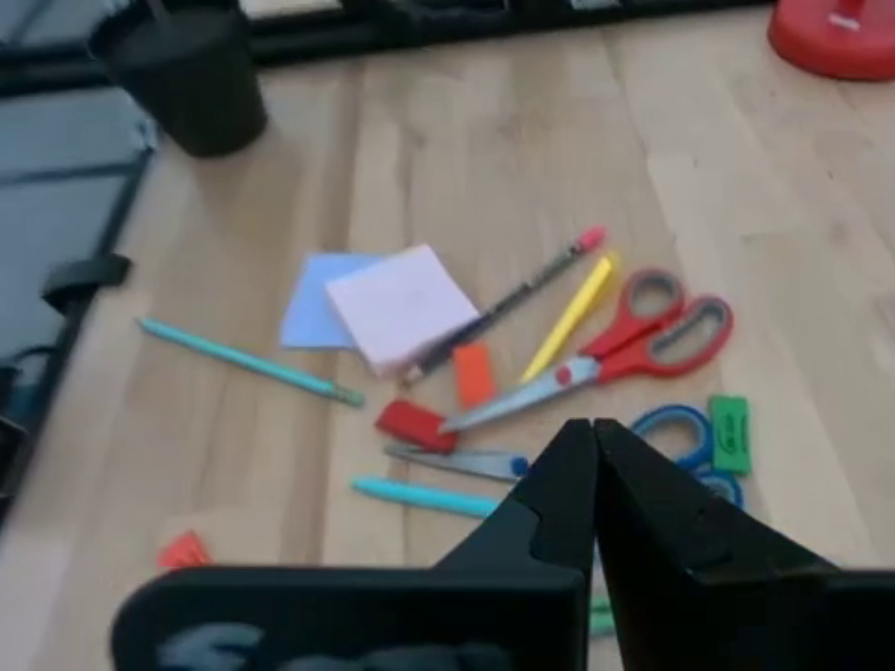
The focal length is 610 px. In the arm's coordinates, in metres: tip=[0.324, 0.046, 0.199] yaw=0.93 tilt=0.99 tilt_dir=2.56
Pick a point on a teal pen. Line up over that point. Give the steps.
Teal pen: pixel (165, 332)
Where the gripper would land: (594, 646)
Offset right in the picture ≈ -0.278 m
Offset up in the picture ≈ 0.191 m
Picture right, in the arm's axes = (cos(yaw), sin(yaw)) = (cos(0.93), sin(0.93)) = (0.598, 0.802)
Picture up, in the arm's axes = (-sin(yaw), cos(yaw)) = (-0.802, 0.598)
Move = offset right × picture right + offset up × picture up = -0.278 × (0.598, 0.802) + 0.191 × (-0.802, 0.598) = (-0.319, -0.109) m
Goal = tip + move = (0.324, 0.046) + (-0.319, -0.109) = (0.005, -0.063) m
Distance to move = √((-0.319)² + (-0.109)²) = 0.337 m
Lined up already (within 0.02 m)? 0.337 ≥ 0.02, so no
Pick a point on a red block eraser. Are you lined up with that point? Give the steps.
Red block eraser: pixel (405, 420)
Where the gripper would land: (594, 646)
Offset right in the picture ≈ -0.103 m
Offset up in the picture ≈ 0.118 m
Picture right, in the arm's axes = (cos(yaw), sin(yaw)) = (cos(0.93), sin(0.93)) = (0.598, 0.802)
Picture up, in the arm's axes = (-sin(yaw), cos(yaw)) = (-0.802, 0.598)
Move = offset right × picture right + offset up × picture up = -0.103 × (0.598, 0.802) + 0.118 × (-0.802, 0.598) = (-0.156, -0.012) m
Goal = tip + move = (0.324, 0.046) + (-0.156, -0.012) = (0.168, 0.034) m
Distance to move = √((-0.156)² + (-0.012)²) = 0.156 m
Lined up (within 0.02 m)? 0.156 ≥ 0.02, so no
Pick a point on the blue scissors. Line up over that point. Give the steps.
Blue scissors: pixel (703, 450)
Where the gripper would land: (594, 646)
Offset right in the picture ≈ 0.064 m
Offset up in the picture ≈ 0.094 m
Picture right, in the arm's axes = (cos(yaw), sin(yaw)) = (cos(0.93), sin(0.93)) = (0.598, 0.802)
Picture up, in the arm's axes = (-sin(yaw), cos(yaw)) = (-0.802, 0.598)
Move = offset right × picture right + offset up × picture up = 0.064 × (0.598, 0.802) + 0.094 × (-0.802, 0.598) = (-0.037, 0.108) m
Goal = tip + move = (0.324, 0.046) + (-0.037, 0.108) = (0.287, 0.154) m
Distance to move = √((-0.037)² + 0.108²) = 0.114 m
Lined up already (within 0.02 m)? 0.114 ≥ 0.02, so no
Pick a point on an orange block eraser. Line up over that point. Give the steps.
Orange block eraser: pixel (472, 355)
Where the gripper would land: (594, 646)
Offset right in the picture ≈ -0.066 m
Offset up in the picture ≈ 0.164 m
Picture right, in the arm's axes = (cos(yaw), sin(yaw)) = (cos(0.93), sin(0.93)) = (0.598, 0.802)
Picture up, in the arm's axes = (-sin(yaw), cos(yaw)) = (-0.802, 0.598)
Move = offset right × picture right + offset up × picture up = -0.066 × (0.598, 0.802) + 0.164 × (-0.802, 0.598) = (-0.171, 0.045) m
Goal = tip + move = (0.324, 0.046) + (-0.171, 0.045) = (0.153, 0.091) m
Distance to move = √((-0.171)² + 0.045²) = 0.177 m
Lined up already (within 0.02 m)? 0.177 ≥ 0.02, so no
